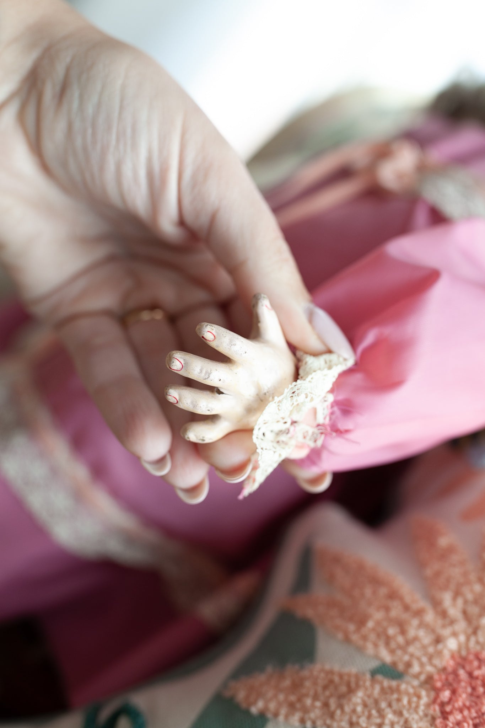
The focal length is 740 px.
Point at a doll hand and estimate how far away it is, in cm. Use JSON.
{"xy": [233, 376], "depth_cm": 18.7}
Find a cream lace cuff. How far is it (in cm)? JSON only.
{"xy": [291, 416], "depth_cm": 19.9}
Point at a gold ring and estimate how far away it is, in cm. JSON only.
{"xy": [143, 316], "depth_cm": 25.7}
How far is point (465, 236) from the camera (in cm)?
23.0
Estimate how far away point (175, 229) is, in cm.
24.8
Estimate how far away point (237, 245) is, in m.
0.218
